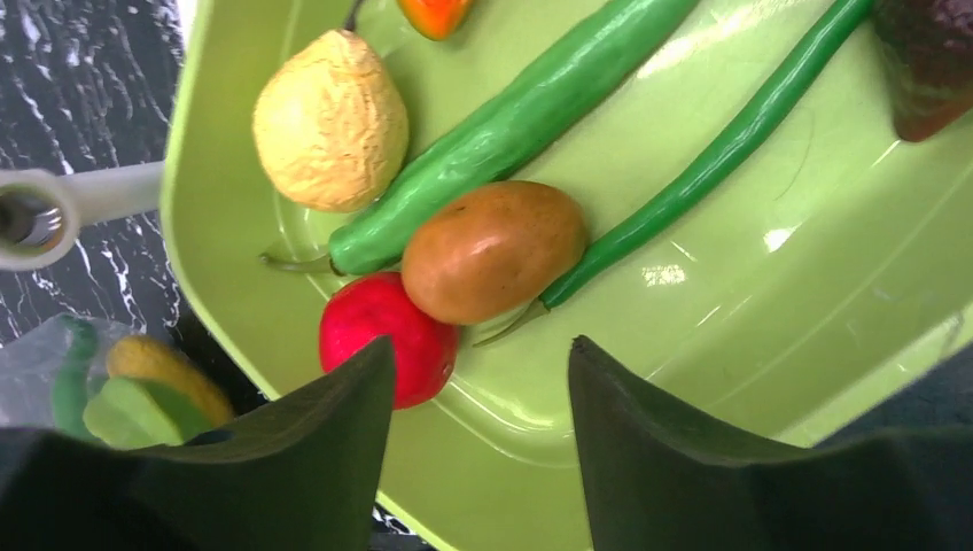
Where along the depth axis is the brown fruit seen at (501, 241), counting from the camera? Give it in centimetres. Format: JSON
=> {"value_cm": 20.2}
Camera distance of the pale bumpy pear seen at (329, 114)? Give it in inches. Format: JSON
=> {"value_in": 8.5}
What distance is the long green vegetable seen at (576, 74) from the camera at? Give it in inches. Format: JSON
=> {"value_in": 8.2}
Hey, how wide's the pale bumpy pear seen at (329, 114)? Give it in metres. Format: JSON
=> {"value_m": 0.073}
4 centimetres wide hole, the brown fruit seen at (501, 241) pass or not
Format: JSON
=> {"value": false}
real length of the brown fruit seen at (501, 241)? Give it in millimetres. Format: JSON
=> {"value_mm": 85}
